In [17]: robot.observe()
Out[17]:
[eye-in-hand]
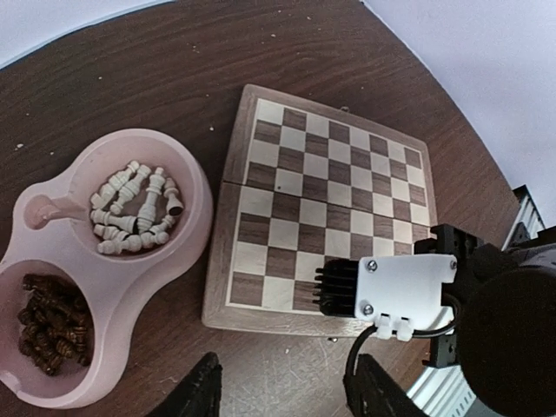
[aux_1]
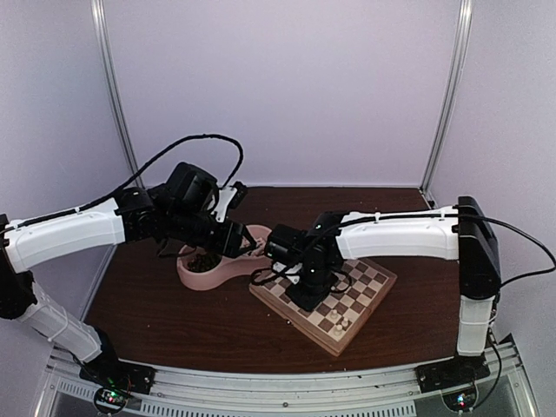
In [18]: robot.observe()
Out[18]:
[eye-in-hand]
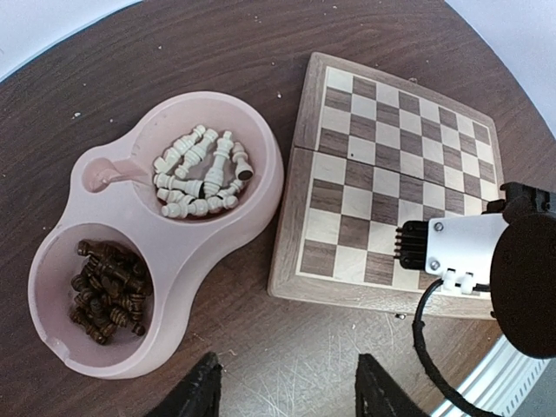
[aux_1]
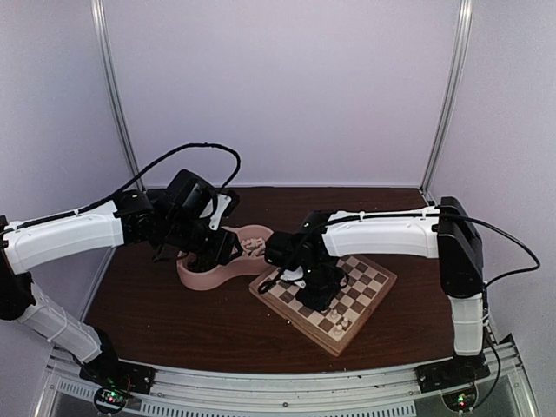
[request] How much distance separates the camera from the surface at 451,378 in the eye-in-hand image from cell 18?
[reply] 271 mm
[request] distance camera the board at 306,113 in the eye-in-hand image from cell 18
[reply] 294 mm
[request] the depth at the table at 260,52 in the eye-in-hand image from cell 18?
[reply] 339 mm
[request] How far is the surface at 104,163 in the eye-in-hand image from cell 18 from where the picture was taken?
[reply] 228 mm
